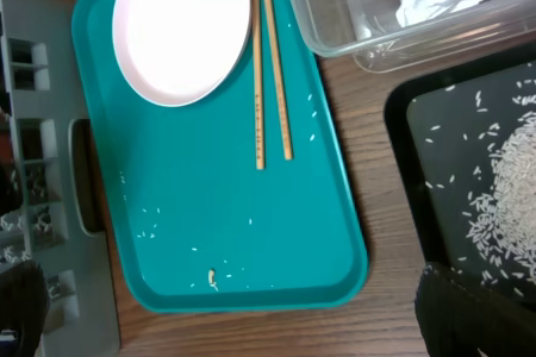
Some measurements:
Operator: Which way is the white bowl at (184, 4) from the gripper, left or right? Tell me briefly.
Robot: left
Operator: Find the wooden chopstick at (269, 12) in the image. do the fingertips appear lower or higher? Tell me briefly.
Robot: In the image, the fingertips appear lower than the wooden chopstick at (269, 12).
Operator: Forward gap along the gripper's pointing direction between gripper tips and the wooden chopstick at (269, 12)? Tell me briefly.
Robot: Approx. 12.4 inches.
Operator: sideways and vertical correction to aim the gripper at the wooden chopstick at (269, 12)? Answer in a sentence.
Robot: The offset is 1.4 inches to the right and 1.2 inches up.
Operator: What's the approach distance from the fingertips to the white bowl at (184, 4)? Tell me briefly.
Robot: 14.7 inches forward.
